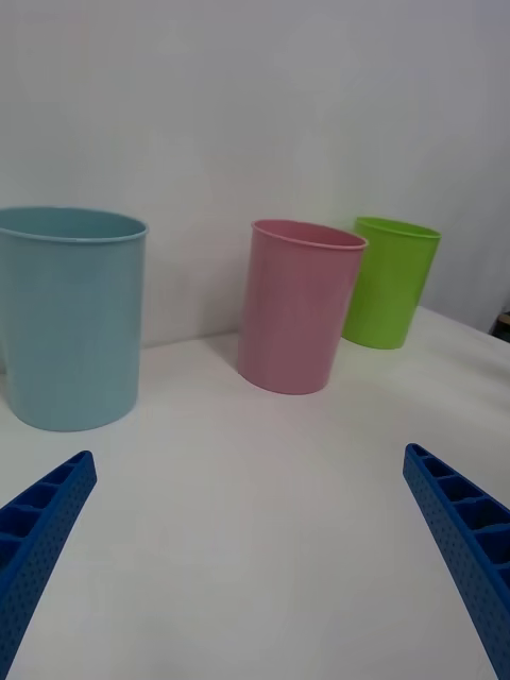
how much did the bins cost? i can't tell their price from the photo.
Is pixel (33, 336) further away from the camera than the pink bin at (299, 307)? No.
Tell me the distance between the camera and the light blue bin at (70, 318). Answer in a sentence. From where the picture was taken, the light blue bin at (70, 318) is about 389 mm away.
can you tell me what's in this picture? a light blue, a pink and a green bin stand on a white surface near a pale wall, with blue gripper fingers at the bottom edges.
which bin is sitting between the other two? the pink one
